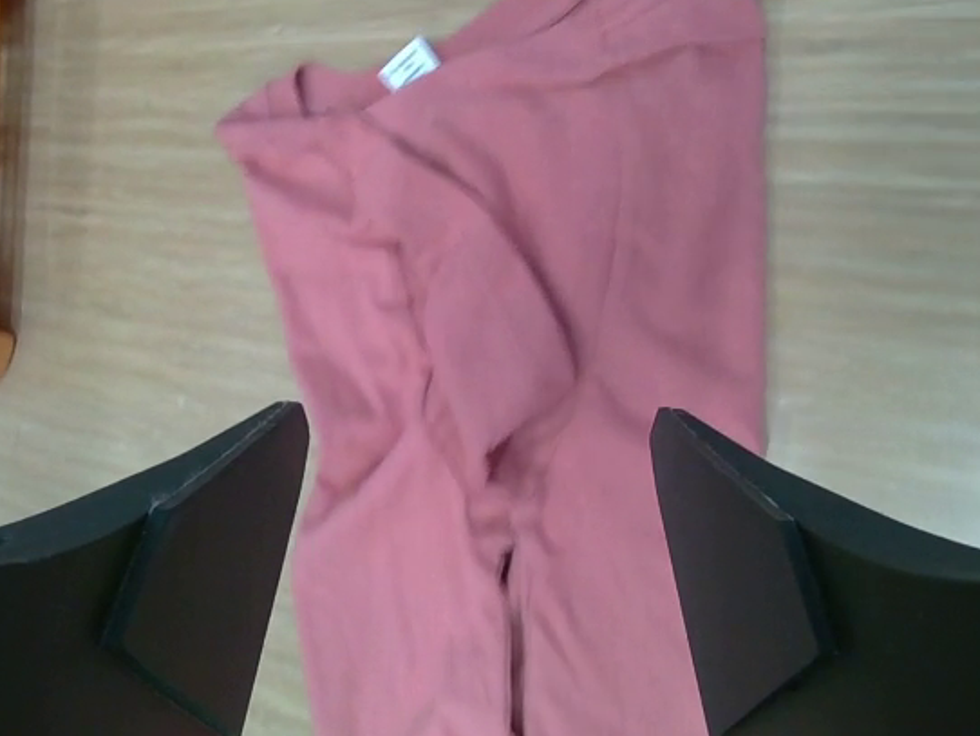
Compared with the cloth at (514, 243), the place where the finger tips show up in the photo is lower.
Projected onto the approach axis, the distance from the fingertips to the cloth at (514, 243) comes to 158 millimeters.
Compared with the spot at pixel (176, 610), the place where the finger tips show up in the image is higher.
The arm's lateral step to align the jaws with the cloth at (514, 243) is 14 millimeters right.
